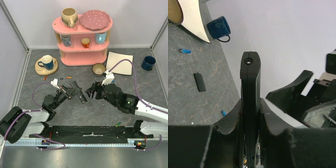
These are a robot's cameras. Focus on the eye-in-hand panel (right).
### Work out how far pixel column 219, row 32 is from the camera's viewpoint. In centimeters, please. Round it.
That's 66 cm.

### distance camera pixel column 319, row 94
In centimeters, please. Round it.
About 27 cm.

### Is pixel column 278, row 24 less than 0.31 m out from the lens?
no

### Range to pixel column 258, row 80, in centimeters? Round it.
Roughly 9 cm.

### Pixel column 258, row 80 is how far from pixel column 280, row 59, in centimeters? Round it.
Roughly 72 cm in a straight line.

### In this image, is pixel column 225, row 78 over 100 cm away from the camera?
no

